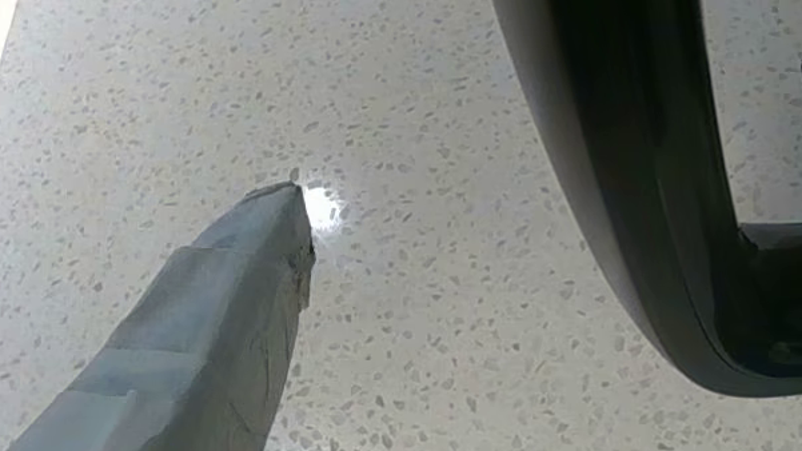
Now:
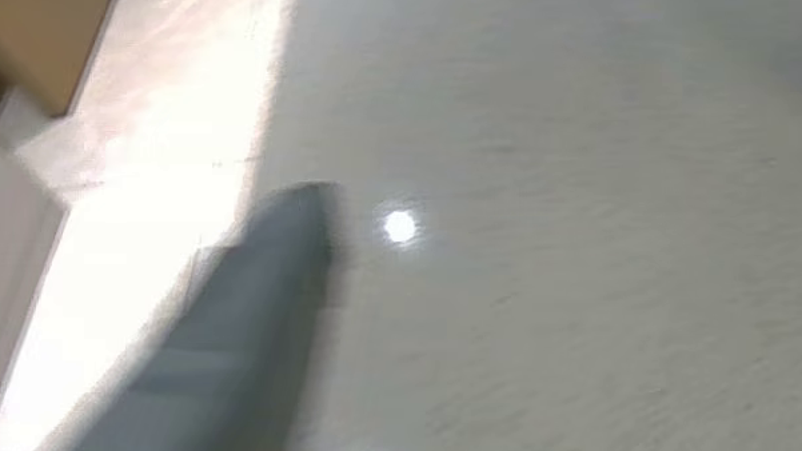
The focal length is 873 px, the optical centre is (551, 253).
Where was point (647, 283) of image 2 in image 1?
[496, 363]
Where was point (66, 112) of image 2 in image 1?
out of view
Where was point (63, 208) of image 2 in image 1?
out of view
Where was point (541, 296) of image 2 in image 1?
[347, 393]
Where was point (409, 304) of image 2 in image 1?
hidden
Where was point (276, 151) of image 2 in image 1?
out of view
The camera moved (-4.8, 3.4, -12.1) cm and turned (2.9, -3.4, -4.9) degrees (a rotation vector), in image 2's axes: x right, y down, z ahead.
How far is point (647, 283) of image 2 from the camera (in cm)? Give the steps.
In image 1: (496, 363)
Lens distortion: small
With the camera's turn undone = (496, 363) rotated by (-2.9, 3.4, 4.9) degrees = (536, 405)
Parallax in y = 405 − 283 = 122 px
Pixels from centre = 405 − 253 = 152 px
Depth = (focal length × move down − pixels from centre × move ahead) ÷ parallax = (873 × 3.4 − 152 × (-12.1)) ÷ 122 = (2968.2 − (-1839.2)) ÷ 122 = 4807.4 ÷ 122 = 39.4 cm
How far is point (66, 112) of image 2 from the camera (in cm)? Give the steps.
In image 1: out of view, so can't triangulate
Depth by eye ≈ 191.3 cm
